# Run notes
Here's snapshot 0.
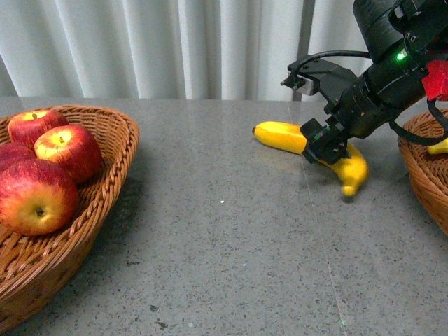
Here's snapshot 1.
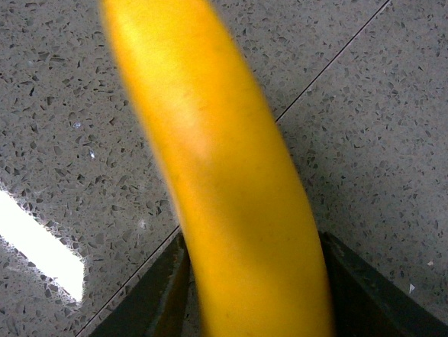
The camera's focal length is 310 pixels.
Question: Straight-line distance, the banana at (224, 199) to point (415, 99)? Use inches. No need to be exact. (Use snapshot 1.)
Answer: 5 in.

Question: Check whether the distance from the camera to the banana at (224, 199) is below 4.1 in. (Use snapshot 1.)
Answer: Yes.

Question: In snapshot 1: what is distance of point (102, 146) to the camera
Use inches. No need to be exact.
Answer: 5 in.

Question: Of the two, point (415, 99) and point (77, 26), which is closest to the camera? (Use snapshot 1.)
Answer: Point (77, 26).

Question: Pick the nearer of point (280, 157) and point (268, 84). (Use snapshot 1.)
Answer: Point (280, 157).

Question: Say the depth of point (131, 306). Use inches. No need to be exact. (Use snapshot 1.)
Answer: 3 in.

